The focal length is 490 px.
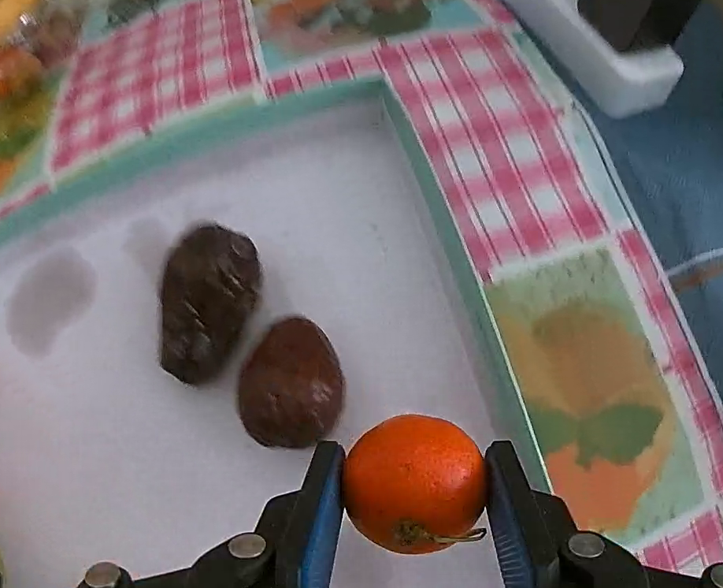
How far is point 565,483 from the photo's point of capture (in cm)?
15.2

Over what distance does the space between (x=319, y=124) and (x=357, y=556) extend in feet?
0.55

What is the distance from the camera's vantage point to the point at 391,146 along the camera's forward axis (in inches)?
7.61

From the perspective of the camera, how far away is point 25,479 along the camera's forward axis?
0.542 ft

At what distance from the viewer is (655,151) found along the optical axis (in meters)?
0.19

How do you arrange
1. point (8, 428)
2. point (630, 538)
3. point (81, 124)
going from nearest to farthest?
1. point (630, 538)
2. point (8, 428)
3. point (81, 124)

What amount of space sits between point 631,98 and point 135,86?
25.6cm

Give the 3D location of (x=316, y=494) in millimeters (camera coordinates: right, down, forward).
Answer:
(-10, 41, 93)

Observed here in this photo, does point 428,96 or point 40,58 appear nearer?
point 428,96

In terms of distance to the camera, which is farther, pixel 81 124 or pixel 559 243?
pixel 81 124

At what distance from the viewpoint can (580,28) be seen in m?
0.19

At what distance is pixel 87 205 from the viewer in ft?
0.63

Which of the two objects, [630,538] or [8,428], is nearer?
[630,538]

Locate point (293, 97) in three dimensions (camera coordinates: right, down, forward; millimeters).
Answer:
(-28, -77, 178)

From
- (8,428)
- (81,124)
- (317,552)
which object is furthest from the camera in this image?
(81,124)

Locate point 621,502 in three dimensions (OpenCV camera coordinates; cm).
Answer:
(9.5, 7.6, 14.7)

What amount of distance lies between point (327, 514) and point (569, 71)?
232mm

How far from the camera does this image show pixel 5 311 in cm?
19.3

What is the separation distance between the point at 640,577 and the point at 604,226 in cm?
15.8

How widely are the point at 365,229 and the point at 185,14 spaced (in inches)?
8.17

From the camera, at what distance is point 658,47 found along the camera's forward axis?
183mm

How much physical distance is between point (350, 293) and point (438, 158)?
70mm

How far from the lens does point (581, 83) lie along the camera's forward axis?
8.30 inches
